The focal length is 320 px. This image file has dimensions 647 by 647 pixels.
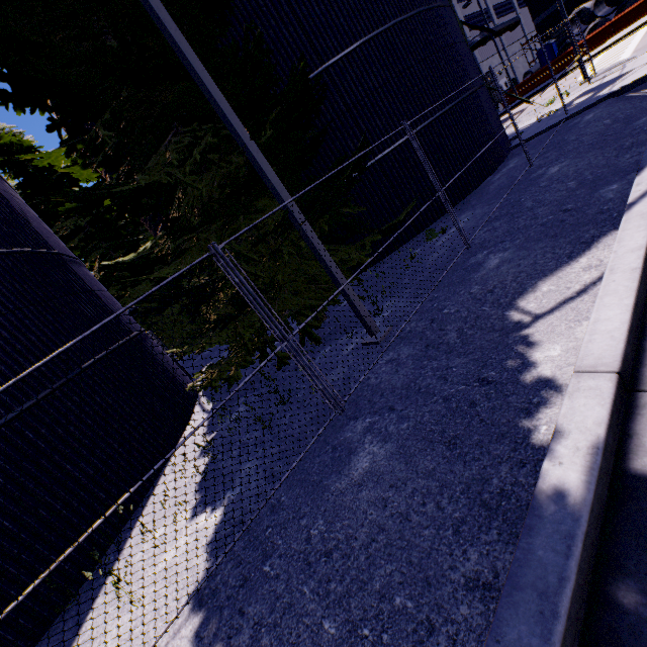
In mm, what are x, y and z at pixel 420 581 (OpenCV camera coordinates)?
(832, 2227, 2789)

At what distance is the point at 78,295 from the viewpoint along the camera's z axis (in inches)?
348

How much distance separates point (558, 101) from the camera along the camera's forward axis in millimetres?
17328

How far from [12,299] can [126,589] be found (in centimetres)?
617

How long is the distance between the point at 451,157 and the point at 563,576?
12665mm

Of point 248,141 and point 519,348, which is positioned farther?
point 248,141

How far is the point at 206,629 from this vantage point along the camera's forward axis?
3.35m

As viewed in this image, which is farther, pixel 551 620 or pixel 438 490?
pixel 438 490

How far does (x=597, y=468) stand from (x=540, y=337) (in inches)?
95.4

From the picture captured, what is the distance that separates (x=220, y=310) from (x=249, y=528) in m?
5.59

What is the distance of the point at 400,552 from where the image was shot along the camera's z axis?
3025 millimetres

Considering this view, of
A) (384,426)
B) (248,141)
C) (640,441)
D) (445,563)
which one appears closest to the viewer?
(640,441)

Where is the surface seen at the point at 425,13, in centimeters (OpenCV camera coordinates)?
(350, -1067, 1114)

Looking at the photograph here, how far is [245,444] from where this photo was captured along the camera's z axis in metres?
6.25

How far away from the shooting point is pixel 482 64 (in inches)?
1291

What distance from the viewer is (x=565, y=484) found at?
2.33 metres

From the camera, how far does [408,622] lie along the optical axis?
8.56 ft

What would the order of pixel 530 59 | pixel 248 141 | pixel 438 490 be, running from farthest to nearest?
pixel 530 59
pixel 248 141
pixel 438 490

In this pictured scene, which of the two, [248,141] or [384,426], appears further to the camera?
[248,141]

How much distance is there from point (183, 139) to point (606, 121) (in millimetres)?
12157

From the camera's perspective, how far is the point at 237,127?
532 cm

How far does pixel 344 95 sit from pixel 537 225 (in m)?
7.43

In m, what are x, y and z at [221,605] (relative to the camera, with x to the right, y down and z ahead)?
(-1.09, 3.03, 3.48)
